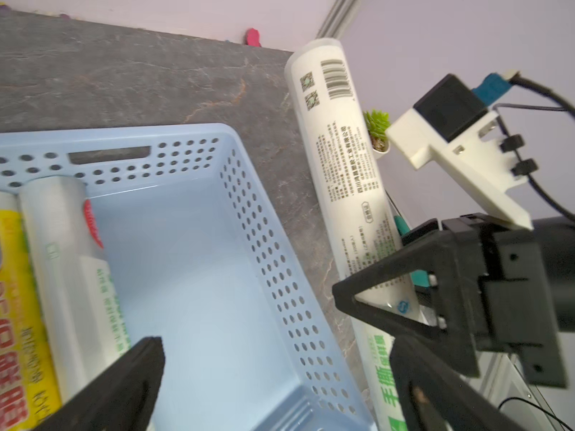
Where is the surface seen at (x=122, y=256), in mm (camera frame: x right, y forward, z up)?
(-174, 241, -40)

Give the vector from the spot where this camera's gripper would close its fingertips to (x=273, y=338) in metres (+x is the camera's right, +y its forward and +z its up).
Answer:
(-0.012, 0.194, -0.088)

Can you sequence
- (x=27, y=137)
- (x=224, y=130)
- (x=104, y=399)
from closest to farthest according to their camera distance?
(x=104, y=399) < (x=27, y=137) < (x=224, y=130)

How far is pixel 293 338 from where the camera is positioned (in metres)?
0.28

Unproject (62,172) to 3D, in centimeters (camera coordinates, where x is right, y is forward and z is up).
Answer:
(-20.4, 20.4, 3.6)

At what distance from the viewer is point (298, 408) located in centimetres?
26.8

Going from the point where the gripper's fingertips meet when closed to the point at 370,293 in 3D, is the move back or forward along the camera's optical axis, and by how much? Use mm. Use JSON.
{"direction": "forward", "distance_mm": 56}

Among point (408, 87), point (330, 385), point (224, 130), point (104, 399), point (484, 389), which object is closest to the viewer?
point (104, 399)

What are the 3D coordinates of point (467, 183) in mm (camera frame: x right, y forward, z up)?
(96, 137, 16)

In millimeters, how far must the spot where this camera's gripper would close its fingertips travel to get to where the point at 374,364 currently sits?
98

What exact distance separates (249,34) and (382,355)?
0.61m

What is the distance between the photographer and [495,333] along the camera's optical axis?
11.2 cm

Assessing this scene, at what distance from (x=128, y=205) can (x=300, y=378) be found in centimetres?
27.1

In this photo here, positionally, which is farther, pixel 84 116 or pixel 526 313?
pixel 84 116

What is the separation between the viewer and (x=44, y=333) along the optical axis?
0.17 metres

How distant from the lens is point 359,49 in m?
0.61

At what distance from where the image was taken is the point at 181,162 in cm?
28.0

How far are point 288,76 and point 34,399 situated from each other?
10.96 inches

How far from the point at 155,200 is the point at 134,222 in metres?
0.03

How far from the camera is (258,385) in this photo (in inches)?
10.29

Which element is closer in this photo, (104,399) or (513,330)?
(104,399)

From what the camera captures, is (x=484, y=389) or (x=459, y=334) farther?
(x=484, y=389)

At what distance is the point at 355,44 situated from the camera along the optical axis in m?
0.62

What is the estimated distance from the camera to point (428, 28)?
508 mm

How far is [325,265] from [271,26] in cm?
52.7

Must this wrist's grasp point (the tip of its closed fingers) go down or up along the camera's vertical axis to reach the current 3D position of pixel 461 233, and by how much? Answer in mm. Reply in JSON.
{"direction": "up", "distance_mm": 42}

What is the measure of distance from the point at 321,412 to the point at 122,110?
42.1 centimetres
